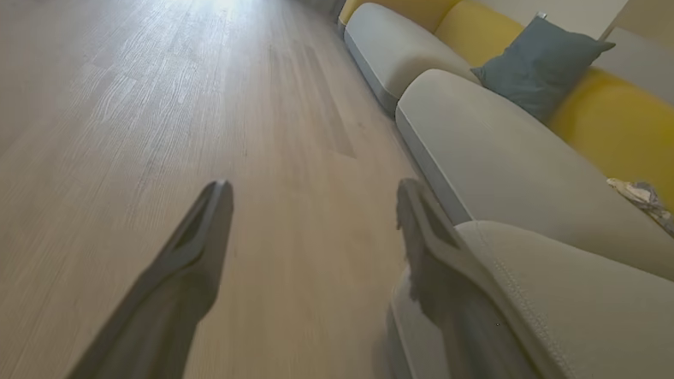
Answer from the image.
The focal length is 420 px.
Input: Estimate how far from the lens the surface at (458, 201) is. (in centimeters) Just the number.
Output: 133.8
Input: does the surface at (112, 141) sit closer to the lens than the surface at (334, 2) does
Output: Yes.
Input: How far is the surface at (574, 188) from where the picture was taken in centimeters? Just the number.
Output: 110.6
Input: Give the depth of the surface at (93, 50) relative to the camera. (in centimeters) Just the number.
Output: 119.4
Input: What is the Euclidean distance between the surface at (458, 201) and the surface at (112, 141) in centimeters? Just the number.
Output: 98.7
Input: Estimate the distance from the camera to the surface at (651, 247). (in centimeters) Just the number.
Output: 105.7
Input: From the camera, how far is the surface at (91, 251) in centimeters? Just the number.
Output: 70.9
